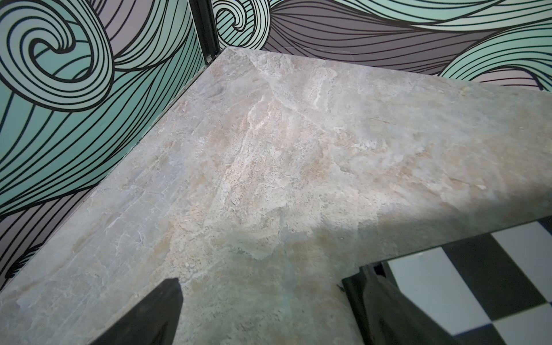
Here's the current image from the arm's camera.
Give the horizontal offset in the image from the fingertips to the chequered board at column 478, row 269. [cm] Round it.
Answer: 13 centimeters right.
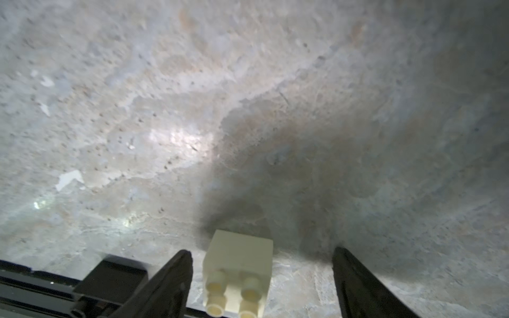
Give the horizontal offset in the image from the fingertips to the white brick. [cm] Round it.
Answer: 1 centimeter left.
